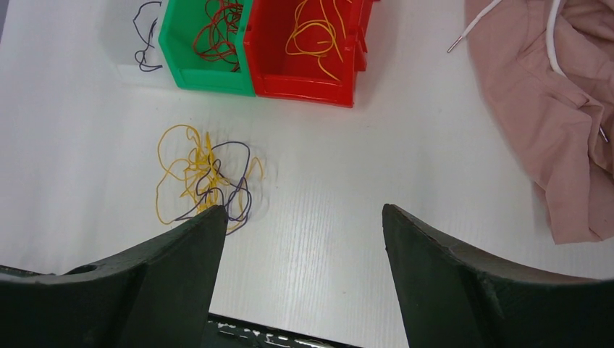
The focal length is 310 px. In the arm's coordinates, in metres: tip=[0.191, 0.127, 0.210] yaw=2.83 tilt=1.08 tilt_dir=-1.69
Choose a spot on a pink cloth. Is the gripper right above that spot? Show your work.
Pink cloth: at (553, 108)
Going straight down, the gripper lands at: (368, 218)
Gap right in the picture ≈ 0.169 m
Gap up in the picture ≈ 0.093 m
Picture right, in the arm's axes = (cos(yaw), sin(yaw)) = (cos(2.83), sin(2.83)) = (-0.952, 0.307)
Picture up, in the arm's axes = (-sin(yaw), cos(yaw)) = (-0.307, -0.952)
Move = gap right * picture right + gap up * picture up = 0.169 * (-0.952, 0.307) + 0.093 * (-0.307, -0.952) = (-0.189, -0.037) m
Target = tip + move = (0.191, 0.127) + (-0.189, -0.037) = (0.002, 0.090) m
Distance to move = sqrt((-0.189)^2 + (-0.037)^2) = 0.193 m
Lined up (within 0.02 m)? 0.193 >= 0.02, so no
